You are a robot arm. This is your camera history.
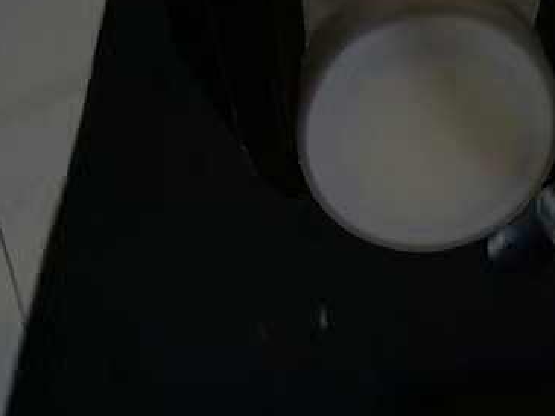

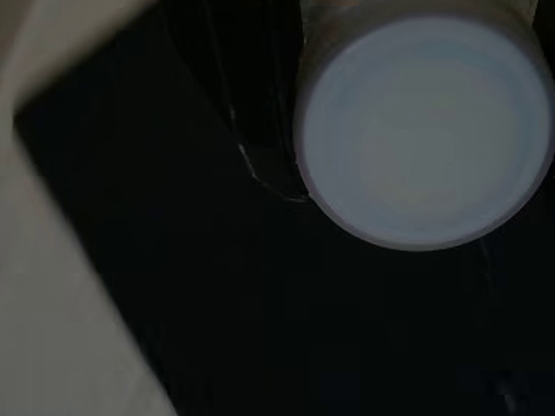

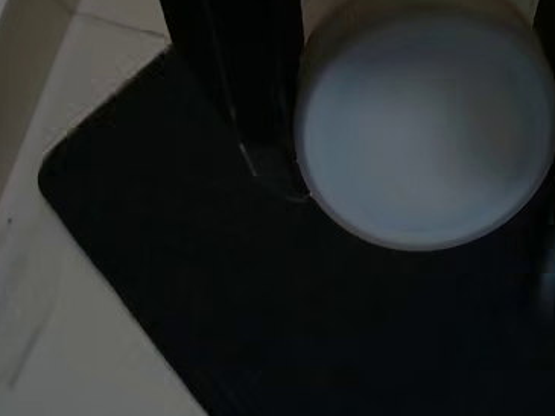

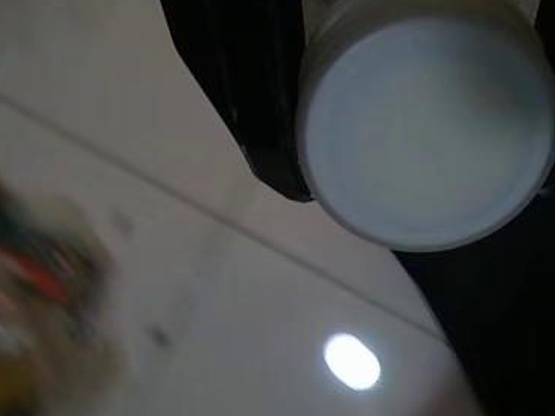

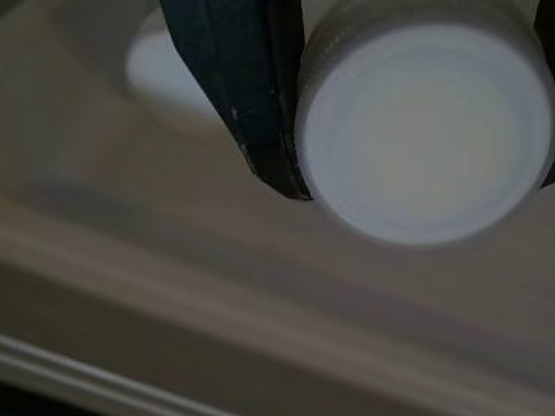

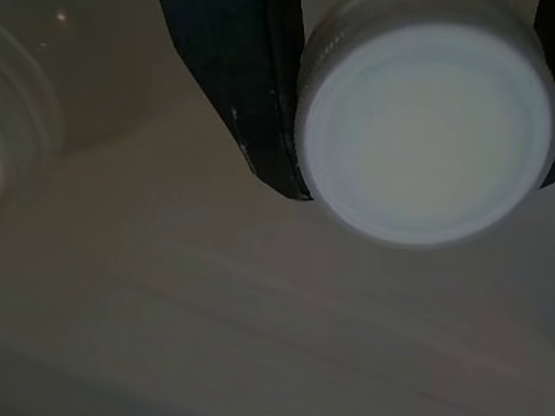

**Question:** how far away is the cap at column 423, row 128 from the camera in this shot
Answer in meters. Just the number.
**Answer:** 0.076

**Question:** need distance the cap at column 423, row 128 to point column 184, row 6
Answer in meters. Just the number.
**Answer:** 0.031

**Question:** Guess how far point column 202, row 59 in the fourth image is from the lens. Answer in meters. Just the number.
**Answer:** 0.081

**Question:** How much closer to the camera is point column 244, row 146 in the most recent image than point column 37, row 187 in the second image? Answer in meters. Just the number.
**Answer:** 0.746

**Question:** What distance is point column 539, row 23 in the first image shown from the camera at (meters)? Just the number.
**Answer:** 0.084

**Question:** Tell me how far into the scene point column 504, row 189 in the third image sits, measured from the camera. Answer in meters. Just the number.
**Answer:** 0.079

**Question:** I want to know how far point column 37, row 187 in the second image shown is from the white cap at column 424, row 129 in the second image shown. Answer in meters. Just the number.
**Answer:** 0.819

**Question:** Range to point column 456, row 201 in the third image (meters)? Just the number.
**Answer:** 0.080

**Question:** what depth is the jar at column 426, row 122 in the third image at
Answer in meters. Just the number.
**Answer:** 0.076

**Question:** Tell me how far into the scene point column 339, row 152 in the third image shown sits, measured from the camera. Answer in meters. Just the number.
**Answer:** 0.079

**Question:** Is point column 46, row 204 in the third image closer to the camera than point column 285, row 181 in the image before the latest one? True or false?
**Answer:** false

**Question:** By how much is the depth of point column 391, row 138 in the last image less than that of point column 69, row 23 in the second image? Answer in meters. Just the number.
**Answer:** 0.761

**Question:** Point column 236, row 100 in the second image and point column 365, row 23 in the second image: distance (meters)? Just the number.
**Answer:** 0.018

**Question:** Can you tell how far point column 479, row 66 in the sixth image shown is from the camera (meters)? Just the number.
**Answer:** 0.070

